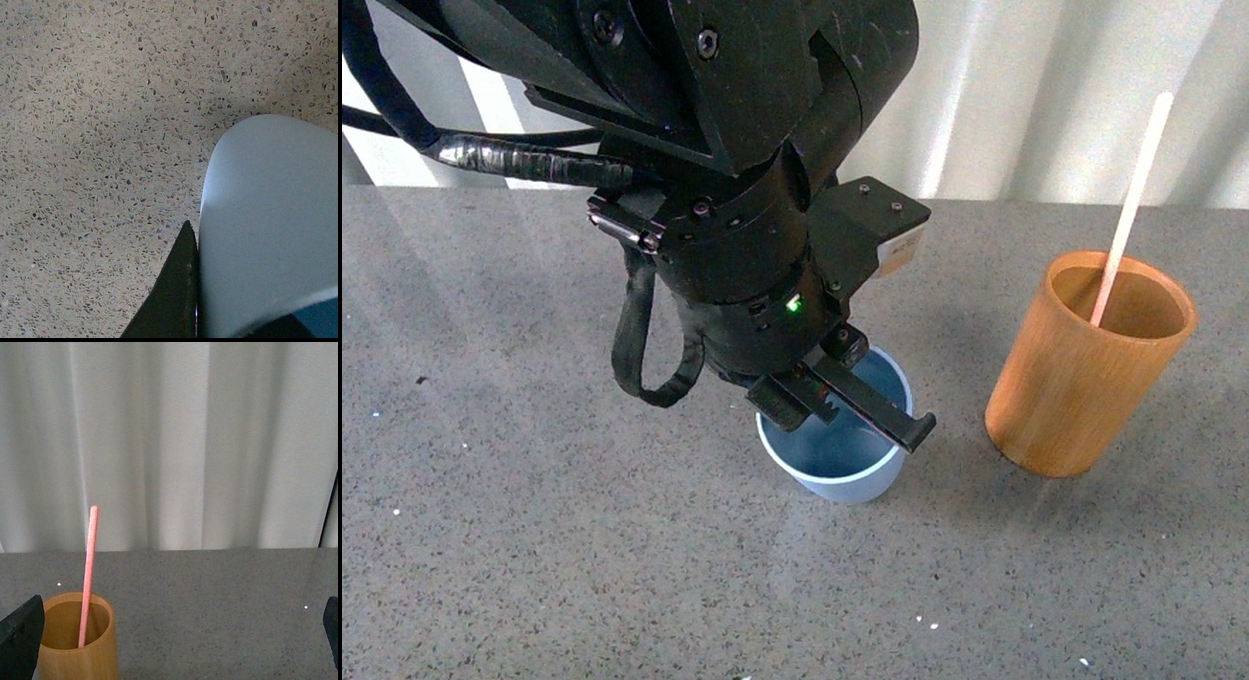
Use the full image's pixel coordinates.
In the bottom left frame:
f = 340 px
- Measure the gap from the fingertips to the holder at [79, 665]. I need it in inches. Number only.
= 8.8
